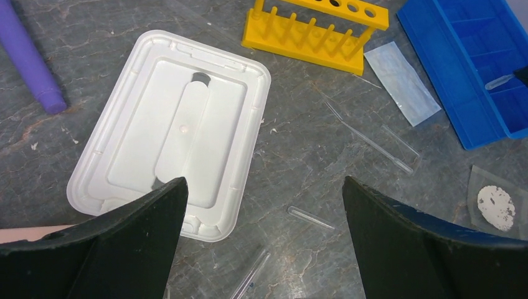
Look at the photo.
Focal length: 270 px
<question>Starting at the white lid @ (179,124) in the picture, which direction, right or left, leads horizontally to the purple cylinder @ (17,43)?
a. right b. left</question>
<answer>b</answer>
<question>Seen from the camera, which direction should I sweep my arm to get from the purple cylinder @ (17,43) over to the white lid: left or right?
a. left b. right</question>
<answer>b</answer>
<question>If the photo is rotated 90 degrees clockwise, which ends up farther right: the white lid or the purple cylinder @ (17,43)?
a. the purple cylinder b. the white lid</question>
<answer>a</answer>
